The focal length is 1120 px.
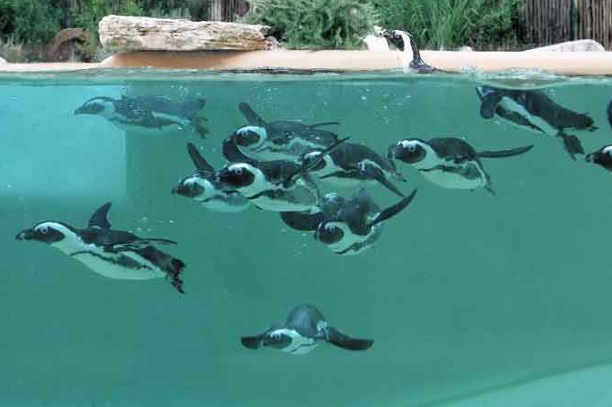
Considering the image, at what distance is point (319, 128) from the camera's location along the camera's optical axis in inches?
315

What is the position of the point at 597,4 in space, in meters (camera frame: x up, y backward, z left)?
(2.45, -13.60, -3.59)

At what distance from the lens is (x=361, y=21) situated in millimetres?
9879

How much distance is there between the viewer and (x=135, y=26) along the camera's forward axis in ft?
27.5

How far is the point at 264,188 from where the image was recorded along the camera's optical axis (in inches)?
293

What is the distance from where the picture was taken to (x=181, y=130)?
8326 mm

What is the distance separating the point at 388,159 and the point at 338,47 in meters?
2.16

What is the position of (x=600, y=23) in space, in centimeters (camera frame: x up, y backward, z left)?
(222, -1358, -362)

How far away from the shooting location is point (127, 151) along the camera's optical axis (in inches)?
329

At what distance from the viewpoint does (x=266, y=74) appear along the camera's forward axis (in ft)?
27.6

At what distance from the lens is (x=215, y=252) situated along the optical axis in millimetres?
8396

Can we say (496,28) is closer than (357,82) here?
No

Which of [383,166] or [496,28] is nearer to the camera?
[383,166]

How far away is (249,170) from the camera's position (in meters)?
7.34

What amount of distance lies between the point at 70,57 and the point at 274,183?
704cm

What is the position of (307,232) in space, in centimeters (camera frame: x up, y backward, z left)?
(-21, -811, -1)

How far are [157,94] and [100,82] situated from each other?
55cm

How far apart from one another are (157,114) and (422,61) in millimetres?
2049

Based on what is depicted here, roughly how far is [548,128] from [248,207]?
7.33 ft

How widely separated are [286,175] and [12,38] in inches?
285

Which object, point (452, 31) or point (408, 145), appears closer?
point (408, 145)
